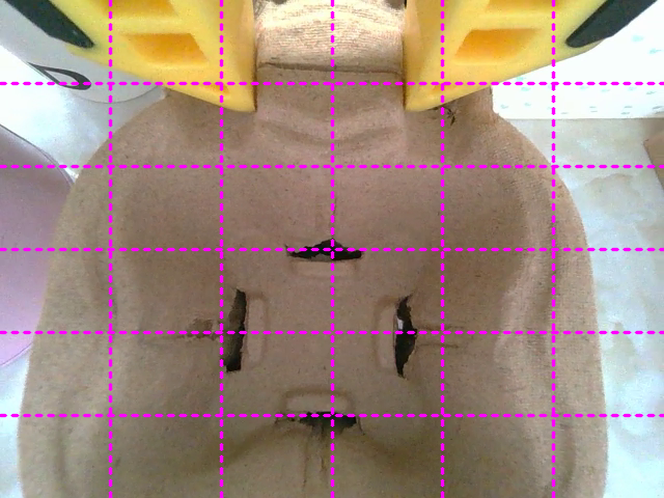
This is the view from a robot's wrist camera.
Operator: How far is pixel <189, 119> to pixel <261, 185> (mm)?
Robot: 21 mm
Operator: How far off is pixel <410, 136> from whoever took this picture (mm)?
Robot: 89 mm
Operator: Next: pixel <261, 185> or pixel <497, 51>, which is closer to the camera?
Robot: Pixel <497, 51>
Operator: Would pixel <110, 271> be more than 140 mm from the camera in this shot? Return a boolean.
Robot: False
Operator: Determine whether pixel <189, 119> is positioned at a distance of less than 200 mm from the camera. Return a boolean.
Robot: True
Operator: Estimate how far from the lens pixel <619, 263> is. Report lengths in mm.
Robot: 167 mm
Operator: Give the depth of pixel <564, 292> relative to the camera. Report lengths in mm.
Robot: 75 mm
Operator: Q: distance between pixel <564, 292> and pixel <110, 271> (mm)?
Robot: 87 mm
